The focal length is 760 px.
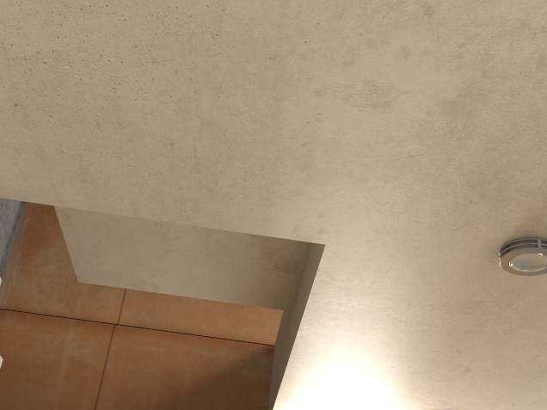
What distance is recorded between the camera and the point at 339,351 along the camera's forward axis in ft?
10.3

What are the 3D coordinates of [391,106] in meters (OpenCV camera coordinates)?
(0.27, -0.23, 1.75)

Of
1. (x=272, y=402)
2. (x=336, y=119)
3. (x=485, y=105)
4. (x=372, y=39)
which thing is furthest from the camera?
(x=272, y=402)

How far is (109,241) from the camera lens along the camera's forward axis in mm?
3175

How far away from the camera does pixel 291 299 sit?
11.4 feet

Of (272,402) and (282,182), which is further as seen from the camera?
(272,402)

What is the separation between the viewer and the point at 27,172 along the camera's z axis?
219 cm

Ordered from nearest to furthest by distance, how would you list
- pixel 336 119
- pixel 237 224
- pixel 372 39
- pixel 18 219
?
1. pixel 372 39
2. pixel 336 119
3. pixel 237 224
4. pixel 18 219

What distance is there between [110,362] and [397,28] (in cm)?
360

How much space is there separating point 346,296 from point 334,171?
0.77 meters

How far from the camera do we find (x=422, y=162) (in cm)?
192

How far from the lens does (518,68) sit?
5.24ft

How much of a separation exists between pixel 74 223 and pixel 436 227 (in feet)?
5.04

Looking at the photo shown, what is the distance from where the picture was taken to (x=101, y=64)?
175cm

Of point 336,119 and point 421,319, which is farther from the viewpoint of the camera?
point 421,319

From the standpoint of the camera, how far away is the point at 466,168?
1.92 m

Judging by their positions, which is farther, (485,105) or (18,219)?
(18,219)

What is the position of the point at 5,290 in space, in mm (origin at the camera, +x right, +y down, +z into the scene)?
(-1716, 547, 4944)

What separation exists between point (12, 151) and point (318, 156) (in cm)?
84

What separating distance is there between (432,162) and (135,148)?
0.77m

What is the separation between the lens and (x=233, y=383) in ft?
15.3

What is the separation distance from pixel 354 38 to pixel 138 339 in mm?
3524

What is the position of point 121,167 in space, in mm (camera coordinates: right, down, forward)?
(-415, -103, 2111)
